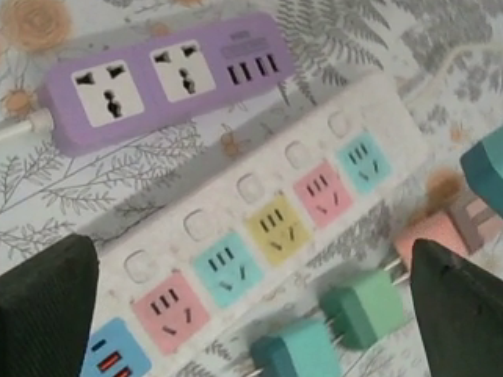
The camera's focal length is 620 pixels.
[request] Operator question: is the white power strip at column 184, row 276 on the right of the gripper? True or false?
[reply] False
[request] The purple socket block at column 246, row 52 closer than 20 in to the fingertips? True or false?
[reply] True
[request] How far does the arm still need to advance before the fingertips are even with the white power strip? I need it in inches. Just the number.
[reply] 4
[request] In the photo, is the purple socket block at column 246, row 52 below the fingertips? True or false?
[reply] False
